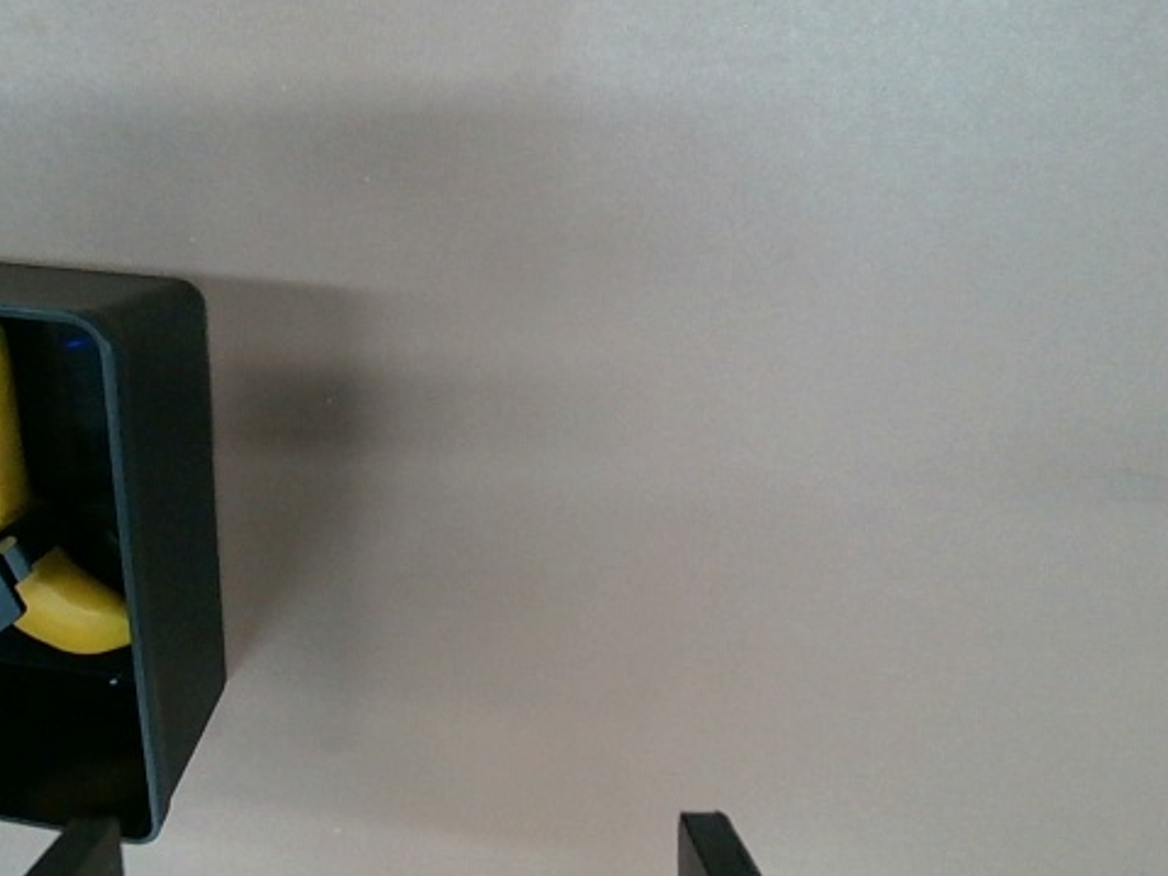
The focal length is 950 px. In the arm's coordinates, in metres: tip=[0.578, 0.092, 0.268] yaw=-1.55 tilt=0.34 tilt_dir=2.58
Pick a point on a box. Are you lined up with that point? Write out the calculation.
Box: at (164, 560)
Where the gripper would land: (553, 388)
Error right in the image ≈ -0.155 m
Error up in the image ≈ -0.063 m
Image right, in the arm's axes = (cos(yaw), sin(yaw)) = (cos(-1.55), sin(-1.55)) = (0.021, -1.000)
Image up, in the arm's axes = (-sin(yaw), cos(yaw)) = (1.000, 0.021)
Move = error right × image right + error up × image up = -0.155 × (0.021, -1.000) + (-0.063) × (1.000, 0.021) = (-0.066, 0.154) m
New position = tip + move = (0.578, 0.092) + (-0.066, 0.154) = (0.512, 0.246) m
Length of the move = √((-0.066)² + 0.154²) = 0.168 m
Lined up (within 0.02 m)? 0.168 ≥ 0.02, so no
